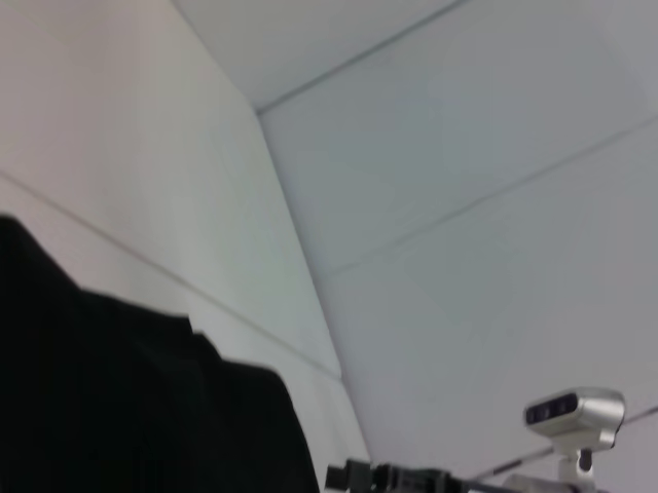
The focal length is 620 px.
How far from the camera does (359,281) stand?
105.2cm

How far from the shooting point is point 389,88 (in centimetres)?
115.1

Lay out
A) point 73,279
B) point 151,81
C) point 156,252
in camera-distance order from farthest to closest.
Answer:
point 151,81
point 156,252
point 73,279

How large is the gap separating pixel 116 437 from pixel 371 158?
0.809 m

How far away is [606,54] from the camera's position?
100.8cm

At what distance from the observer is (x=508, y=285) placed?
948mm

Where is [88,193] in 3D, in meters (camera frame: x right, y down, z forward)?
(-0.182, -0.045, 0.493)

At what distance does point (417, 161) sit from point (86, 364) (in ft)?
2.568

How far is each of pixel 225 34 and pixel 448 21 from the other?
40.2 cm

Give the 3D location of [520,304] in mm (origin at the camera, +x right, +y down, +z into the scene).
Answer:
(295, 80, 933)

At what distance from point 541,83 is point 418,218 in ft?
0.967

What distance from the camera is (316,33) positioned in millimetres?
1128

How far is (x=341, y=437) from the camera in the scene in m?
0.845

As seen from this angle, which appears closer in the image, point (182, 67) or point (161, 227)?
point (161, 227)

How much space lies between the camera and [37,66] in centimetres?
50.7

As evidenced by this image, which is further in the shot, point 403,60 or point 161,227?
point 403,60

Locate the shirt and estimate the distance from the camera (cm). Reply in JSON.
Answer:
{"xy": [123, 402], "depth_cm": 41.5}

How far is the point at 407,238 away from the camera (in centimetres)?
103.9
